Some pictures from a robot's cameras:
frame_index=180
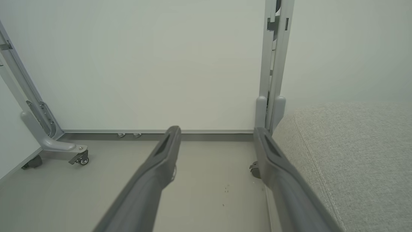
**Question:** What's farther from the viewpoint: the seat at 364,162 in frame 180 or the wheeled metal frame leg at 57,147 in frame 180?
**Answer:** The wheeled metal frame leg

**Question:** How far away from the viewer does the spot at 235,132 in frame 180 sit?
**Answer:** 800 mm

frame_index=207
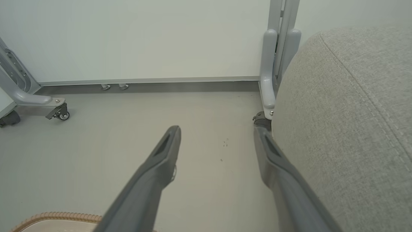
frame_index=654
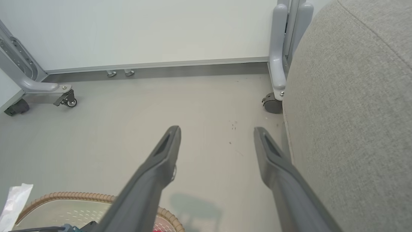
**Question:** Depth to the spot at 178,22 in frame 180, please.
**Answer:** 599 mm

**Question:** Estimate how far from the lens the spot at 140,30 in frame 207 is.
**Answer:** 588 mm

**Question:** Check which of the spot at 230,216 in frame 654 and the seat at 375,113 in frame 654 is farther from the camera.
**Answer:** The spot at 230,216 in frame 654

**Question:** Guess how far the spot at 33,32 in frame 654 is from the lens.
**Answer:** 660 mm

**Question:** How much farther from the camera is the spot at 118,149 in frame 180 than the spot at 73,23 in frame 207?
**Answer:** 282 mm

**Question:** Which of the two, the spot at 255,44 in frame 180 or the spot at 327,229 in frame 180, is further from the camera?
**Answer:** The spot at 255,44 in frame 180

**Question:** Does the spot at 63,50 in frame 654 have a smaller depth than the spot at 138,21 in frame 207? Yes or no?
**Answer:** No

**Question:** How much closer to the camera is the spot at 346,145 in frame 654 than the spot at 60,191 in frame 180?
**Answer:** 532 mm

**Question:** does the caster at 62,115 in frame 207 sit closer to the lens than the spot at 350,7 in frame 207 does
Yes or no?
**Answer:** No

